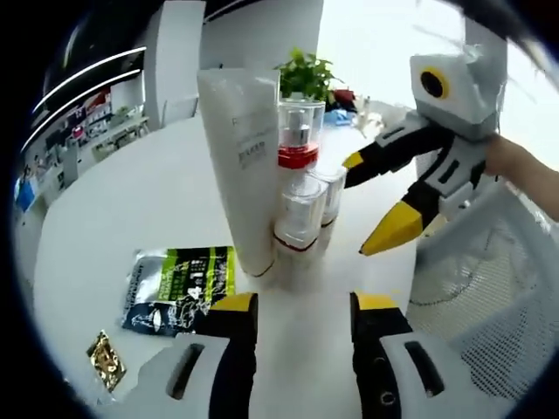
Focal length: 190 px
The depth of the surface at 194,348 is 5.1 centimetres.
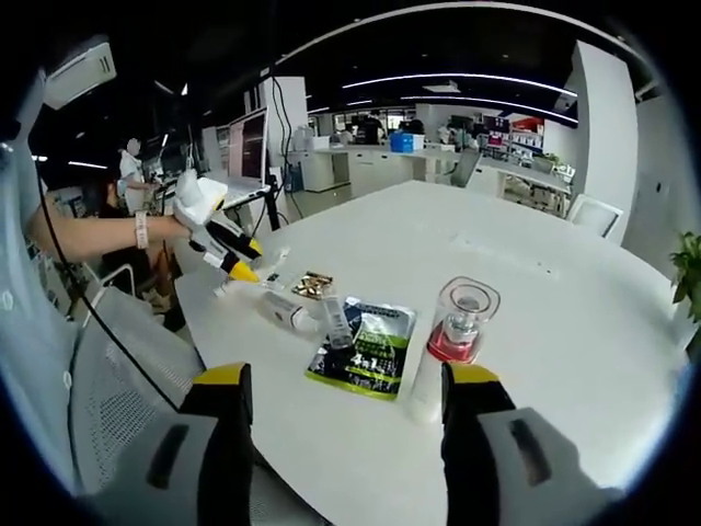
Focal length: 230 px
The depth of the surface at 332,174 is 380.9 centimetres.
